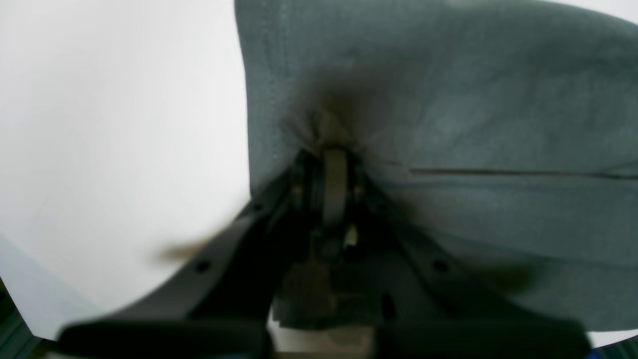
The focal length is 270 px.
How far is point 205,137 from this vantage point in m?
0.13

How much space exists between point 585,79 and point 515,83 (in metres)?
0.03

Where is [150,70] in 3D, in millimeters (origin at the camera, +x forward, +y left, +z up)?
(116, 75, 48)

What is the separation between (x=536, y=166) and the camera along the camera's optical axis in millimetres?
122

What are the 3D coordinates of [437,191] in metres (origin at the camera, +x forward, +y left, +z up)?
(0.132, -0.055, -0.004)

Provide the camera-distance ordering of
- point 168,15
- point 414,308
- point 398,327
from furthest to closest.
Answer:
1. point 168,15
2. point 414,308
3. point 398,327

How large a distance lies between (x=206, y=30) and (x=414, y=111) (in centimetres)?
9.2

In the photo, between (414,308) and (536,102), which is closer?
(414,308)

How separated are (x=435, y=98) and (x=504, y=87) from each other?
27mm

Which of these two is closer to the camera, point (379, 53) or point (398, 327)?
point (398, 327)

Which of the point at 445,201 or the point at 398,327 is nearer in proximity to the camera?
the point at 398,327

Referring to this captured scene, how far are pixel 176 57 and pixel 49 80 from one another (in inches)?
2.37

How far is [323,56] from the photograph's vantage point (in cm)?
10.8

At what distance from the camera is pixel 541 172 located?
0.405ft

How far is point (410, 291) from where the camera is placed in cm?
6.7

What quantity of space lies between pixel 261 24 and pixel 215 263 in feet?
0.29

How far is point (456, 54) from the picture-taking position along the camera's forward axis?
0.10 m

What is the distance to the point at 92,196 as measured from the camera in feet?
0.49

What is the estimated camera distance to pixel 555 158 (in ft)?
0.39

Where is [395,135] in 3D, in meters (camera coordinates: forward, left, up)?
(0.122, -0.032, 0.021)

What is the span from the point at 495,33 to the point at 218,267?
121 millimetres

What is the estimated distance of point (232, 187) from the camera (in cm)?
14.0

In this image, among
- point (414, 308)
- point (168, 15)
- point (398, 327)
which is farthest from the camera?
point (168, 15)
